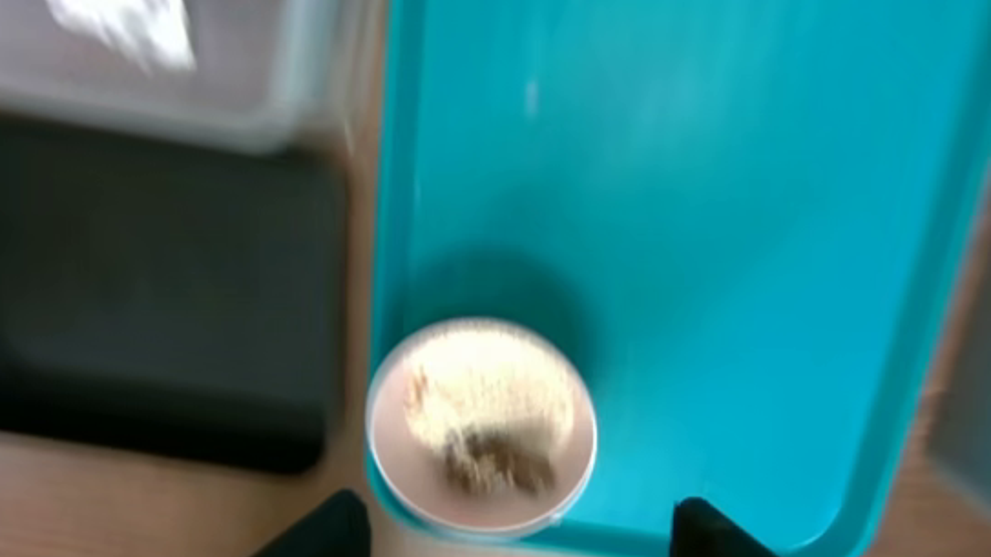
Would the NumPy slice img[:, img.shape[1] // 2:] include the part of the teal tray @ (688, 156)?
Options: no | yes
yes
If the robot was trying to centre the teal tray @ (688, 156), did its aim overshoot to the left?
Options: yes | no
yes
